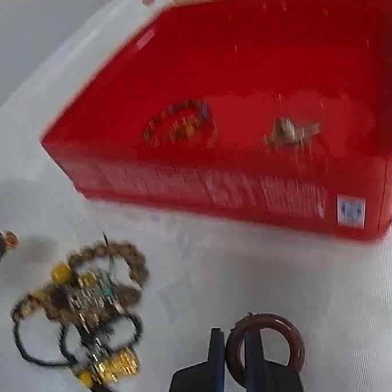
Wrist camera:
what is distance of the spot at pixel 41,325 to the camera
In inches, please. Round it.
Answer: 9
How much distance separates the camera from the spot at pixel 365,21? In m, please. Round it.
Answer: 0.28
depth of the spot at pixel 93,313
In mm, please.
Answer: 207
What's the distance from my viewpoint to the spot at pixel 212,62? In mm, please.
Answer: 371
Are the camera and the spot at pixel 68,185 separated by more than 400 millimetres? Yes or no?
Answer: No
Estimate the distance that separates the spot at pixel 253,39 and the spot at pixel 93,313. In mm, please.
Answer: 313
